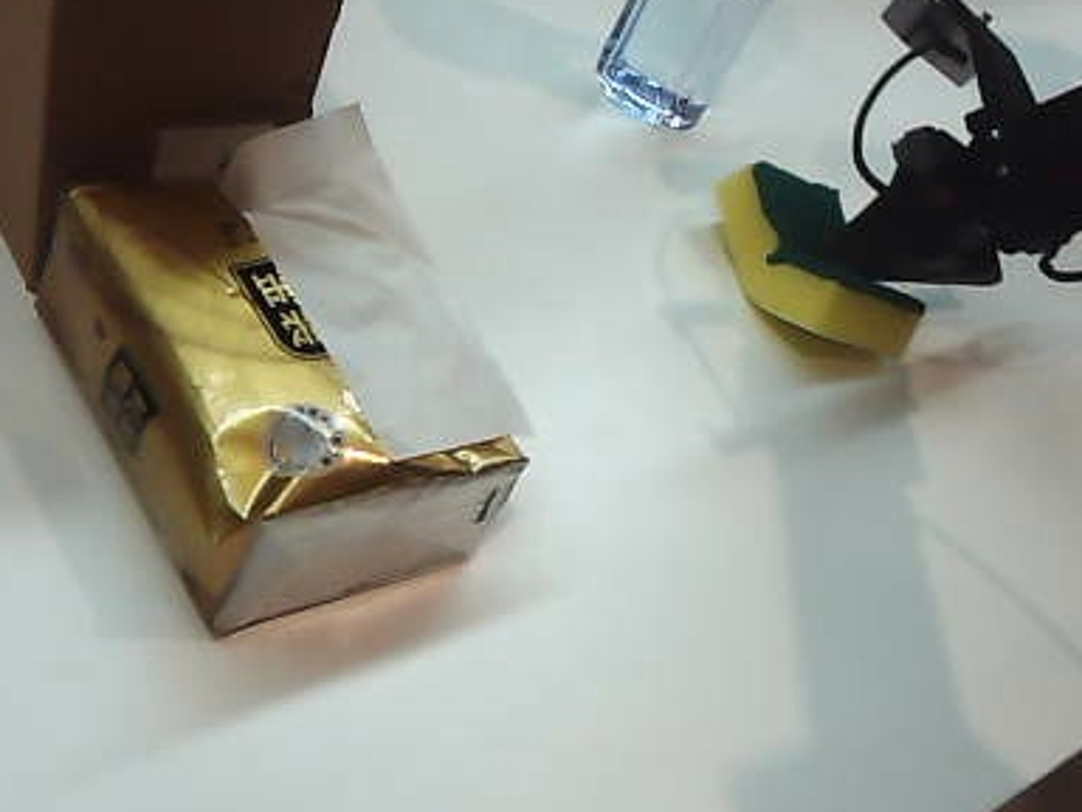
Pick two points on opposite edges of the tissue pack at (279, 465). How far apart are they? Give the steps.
Real size: about 15.1 cm
Edges: (46, 265), (408, 575)
Size in pixels = sqrt((408 - 46)^2 + (575 - 265)^2) = 477 px
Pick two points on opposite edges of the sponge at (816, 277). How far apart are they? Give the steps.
Real size: about 10.6 cm
Edges: (737, 174), (876, 355)
Size in pixels = sqrt((876 - 737)^2 + (355 - 174)^2) = 228 px
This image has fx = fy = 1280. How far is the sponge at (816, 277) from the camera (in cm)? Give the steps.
Depth = focal length * real size / size in pixels = 1280 * 10.6 / 228 = 59.5 cm
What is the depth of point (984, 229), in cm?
55.2
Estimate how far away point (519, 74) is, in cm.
63.3
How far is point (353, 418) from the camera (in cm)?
37.2
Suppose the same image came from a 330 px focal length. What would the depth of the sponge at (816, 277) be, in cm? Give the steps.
Depth = focal length * real size / size in pixels = 330 * 10.6 / 228 = 15.3 cm
